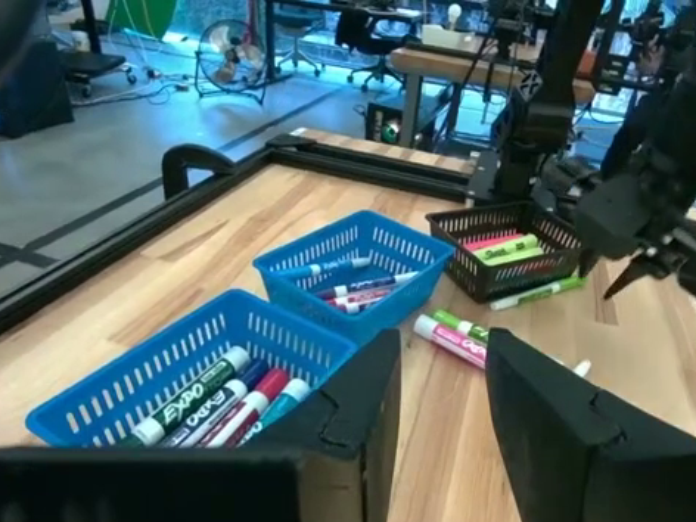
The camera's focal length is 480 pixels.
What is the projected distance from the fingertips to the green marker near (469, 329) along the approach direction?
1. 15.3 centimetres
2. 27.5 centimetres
2
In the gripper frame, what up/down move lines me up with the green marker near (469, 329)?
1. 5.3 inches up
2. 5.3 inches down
2
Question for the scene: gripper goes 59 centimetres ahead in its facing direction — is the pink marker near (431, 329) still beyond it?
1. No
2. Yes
1
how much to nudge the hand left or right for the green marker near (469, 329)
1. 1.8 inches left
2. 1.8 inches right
2
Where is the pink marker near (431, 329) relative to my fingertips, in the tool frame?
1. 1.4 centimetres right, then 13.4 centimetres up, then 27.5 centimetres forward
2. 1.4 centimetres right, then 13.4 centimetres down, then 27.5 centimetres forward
2
